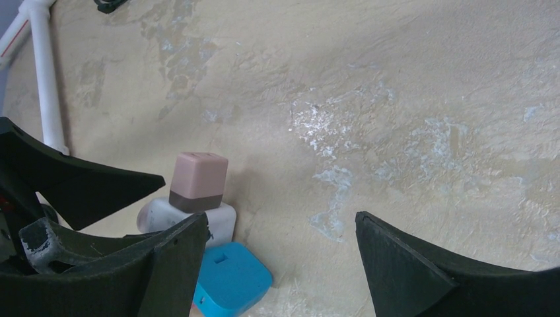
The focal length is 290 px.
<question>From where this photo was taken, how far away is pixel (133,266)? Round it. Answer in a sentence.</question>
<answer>The range from the camera to pixel (133,266) is 3 inches.</answer>
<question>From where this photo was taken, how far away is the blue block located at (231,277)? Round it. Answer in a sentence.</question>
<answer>The range from the camera to the blue block located at (231,277) is 9 inches.</answer>
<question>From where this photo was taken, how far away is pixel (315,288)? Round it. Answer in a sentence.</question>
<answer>The range from the camera to pixel (315,288) is 9 inches.</answer>
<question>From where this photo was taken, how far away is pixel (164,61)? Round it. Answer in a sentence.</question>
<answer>The range from the camera to pixel (164,61) is 14 inches.</answer>
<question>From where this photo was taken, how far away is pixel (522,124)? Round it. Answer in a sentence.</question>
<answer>The range from the camera to pixel (522,124) is 7 inches.</answer>
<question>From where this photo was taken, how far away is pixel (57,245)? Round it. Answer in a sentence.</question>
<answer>The range from the camera to pixel (57,245) is 5 inches.</answer>
